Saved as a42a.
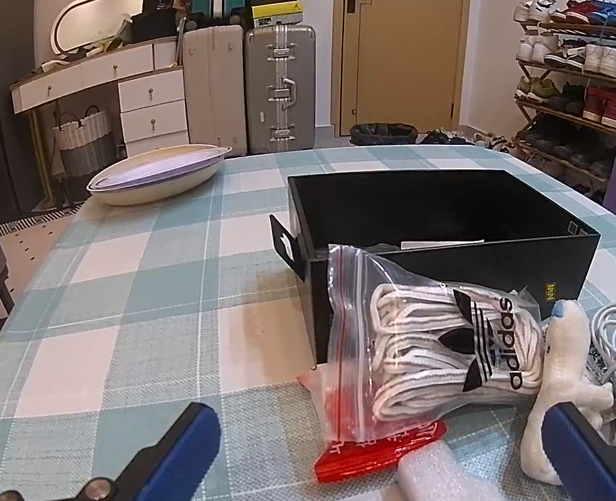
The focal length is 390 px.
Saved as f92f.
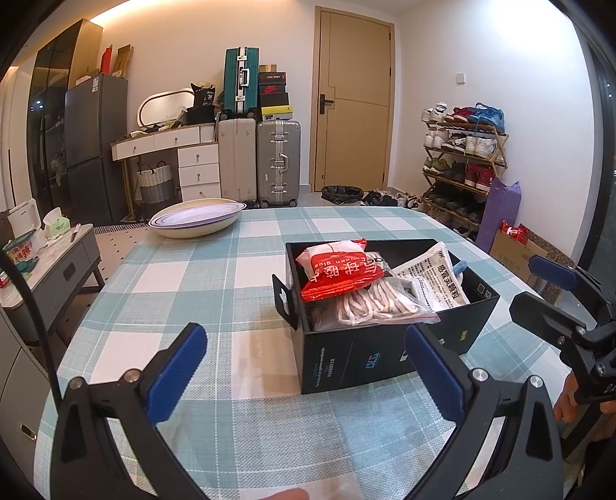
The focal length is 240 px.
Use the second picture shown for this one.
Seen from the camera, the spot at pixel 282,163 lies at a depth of 69.9 inches.
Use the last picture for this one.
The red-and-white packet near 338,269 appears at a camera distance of 6.3 inches.
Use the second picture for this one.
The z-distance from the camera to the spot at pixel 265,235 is 16.6 inches.
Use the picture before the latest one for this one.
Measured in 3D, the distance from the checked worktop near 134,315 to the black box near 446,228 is 10.0 inches.
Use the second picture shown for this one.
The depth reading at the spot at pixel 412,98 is 73.1 inches.
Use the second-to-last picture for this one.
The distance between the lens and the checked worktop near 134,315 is 10.3 inches.
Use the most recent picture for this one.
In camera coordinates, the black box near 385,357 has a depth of 6.1 inches.
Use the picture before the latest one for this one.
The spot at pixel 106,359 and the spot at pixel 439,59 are 107.1 inches apart.
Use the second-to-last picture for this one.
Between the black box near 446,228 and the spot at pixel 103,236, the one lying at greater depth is the spot at pixel 103,236.
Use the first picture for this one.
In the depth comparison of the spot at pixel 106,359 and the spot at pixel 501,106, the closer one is the spot at pixel 106,359.
